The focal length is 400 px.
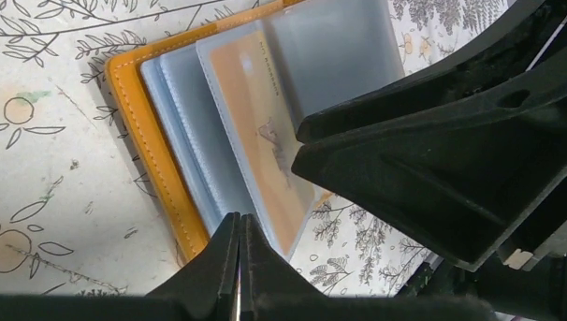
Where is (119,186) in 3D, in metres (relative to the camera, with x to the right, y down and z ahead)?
(-0.058, 0.009, 0.137)

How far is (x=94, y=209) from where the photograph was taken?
130 millimetres

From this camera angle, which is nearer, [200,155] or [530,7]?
[200,155]

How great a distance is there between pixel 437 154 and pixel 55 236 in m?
0.14

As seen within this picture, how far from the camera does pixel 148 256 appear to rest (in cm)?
14.5

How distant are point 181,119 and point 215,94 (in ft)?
0.05

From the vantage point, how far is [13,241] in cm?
11.2

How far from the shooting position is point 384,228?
0.27 meters

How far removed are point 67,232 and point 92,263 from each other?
0.01 metres

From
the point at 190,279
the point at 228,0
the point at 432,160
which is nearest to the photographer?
the point at 190,279

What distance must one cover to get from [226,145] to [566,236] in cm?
12.7

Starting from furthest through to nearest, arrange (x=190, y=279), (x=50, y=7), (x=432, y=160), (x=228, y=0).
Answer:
1. (x=228, y=0)
2. (x=432, y=160)
3. (x=50, y=7)
4. (x=190, y=279)

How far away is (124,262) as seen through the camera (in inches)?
5.43

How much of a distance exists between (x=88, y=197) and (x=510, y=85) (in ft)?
0.48

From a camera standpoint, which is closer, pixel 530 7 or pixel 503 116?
pixel 503 116

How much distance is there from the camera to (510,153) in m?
0.15

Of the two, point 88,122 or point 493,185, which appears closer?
point 88,122

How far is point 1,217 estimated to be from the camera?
110 millimetres

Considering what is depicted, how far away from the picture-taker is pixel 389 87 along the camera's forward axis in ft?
0.61

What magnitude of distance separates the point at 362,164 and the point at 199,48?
0.251ft

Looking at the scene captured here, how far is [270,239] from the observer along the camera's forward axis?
0.16 metres

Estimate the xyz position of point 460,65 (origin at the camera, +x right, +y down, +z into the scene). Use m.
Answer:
(0.073, -0.040, 0.175)

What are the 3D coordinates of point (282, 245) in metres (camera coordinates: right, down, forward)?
(-0.001, 0.035, 0.164)
